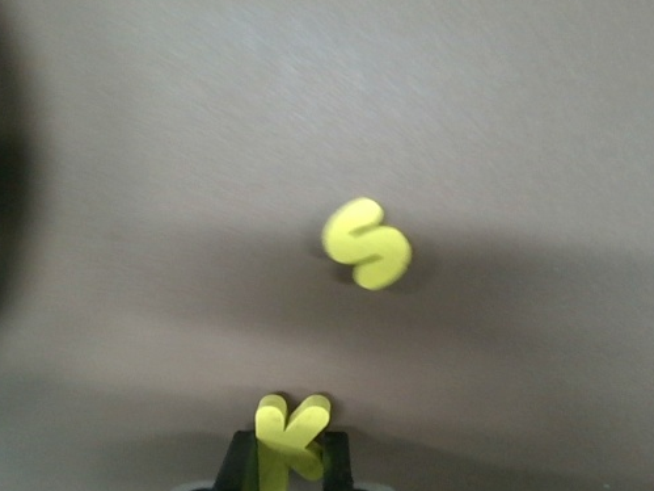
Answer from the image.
Prompt: I need to know: is point column 648, row 415 over 0.33 m from the camera?
Response: no

Prompt: What is the distance between the camera and point column 552, row 309? Tell me briefly.
Response: Relative to the camera, point column 552, row 309 sits at a depth of 0.147 m.

Prompt: Looking at this photo, what's the depth of point column 387, row 213? Tell me briefly.
Response: From the viewpoint of this photo, point column 387, row 213 is 0.148 m away.

Prompt: Are the camera and point column 513, row 45 separated by more than 0.1 m?
Response: yes

Prompt: What is the depth value of point column 249, row 238? Tell me briefly.
Response: From the viewpoint of this photo, point column 249, row 238 is 0.153 m away.

